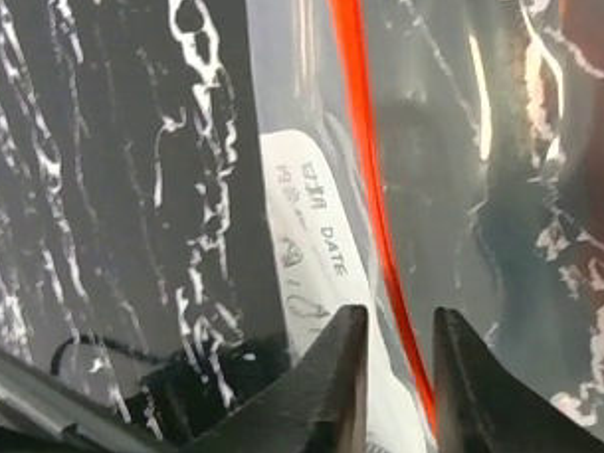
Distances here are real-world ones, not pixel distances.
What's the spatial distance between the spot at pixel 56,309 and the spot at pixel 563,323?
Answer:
~13.2 in
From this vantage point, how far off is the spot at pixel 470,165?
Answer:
~6.8 in
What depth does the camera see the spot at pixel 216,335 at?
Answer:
~11.7 in
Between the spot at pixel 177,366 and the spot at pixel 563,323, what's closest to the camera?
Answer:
the spot at pixel 563,323
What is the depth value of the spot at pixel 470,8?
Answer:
~6.3 in
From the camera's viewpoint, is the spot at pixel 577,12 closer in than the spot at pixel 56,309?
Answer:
yes
